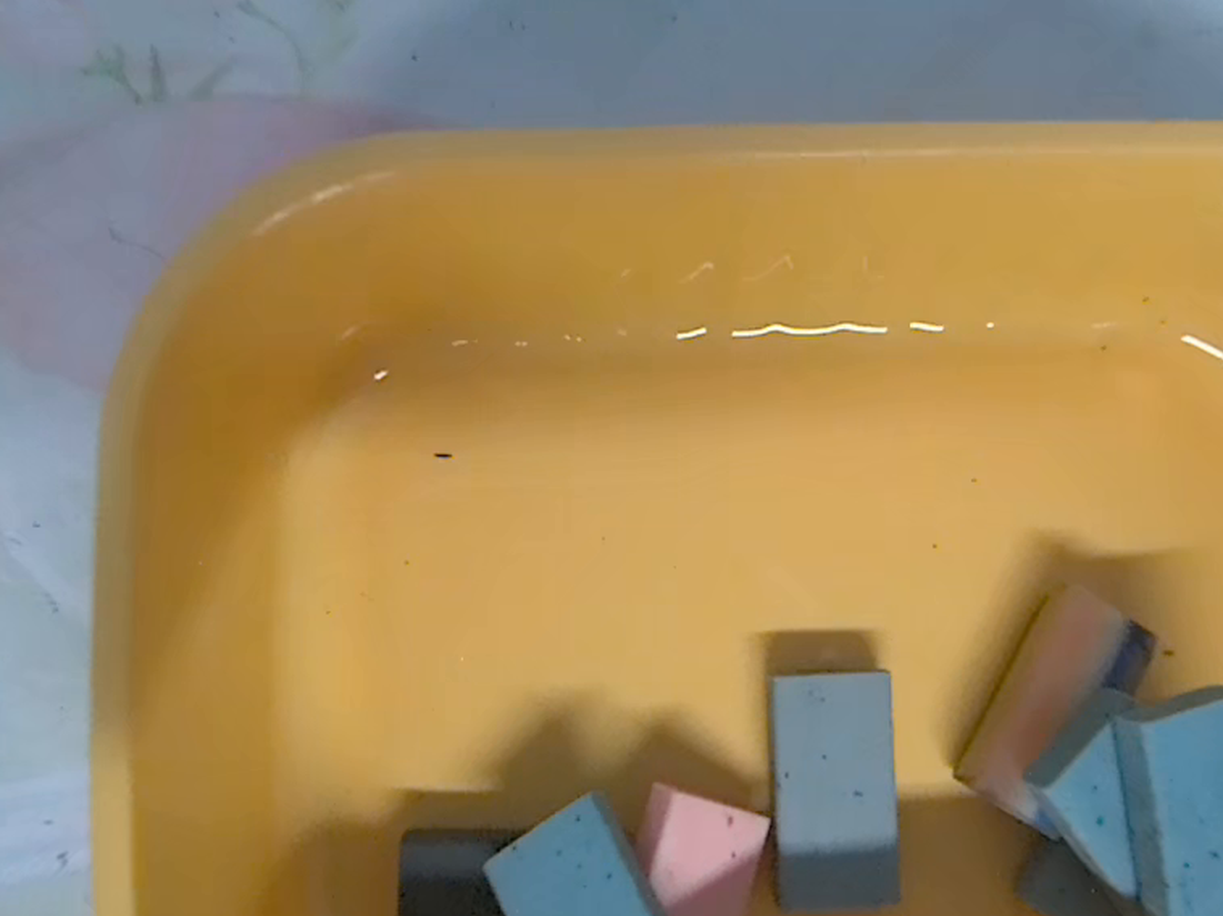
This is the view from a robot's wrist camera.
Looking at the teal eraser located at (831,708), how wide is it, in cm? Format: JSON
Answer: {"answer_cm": 2.4}
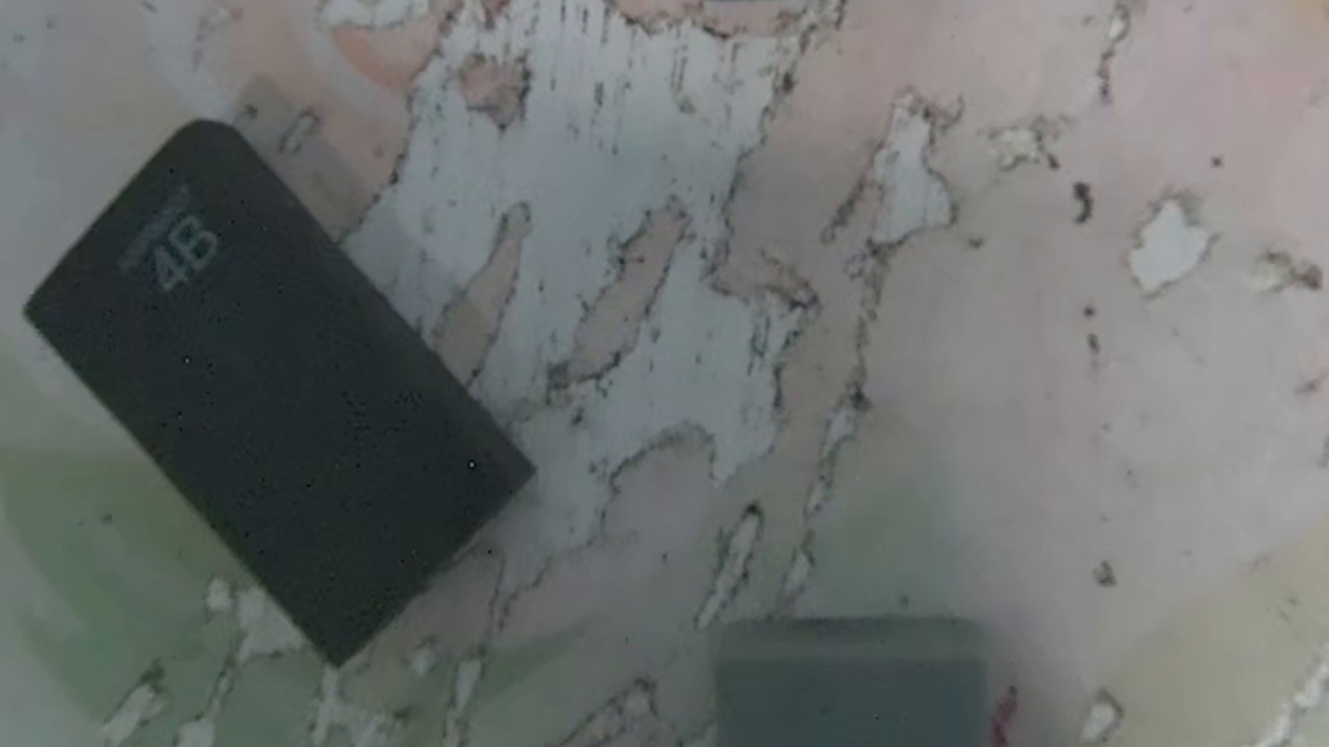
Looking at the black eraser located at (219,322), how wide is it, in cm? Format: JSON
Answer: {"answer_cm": 2.5}
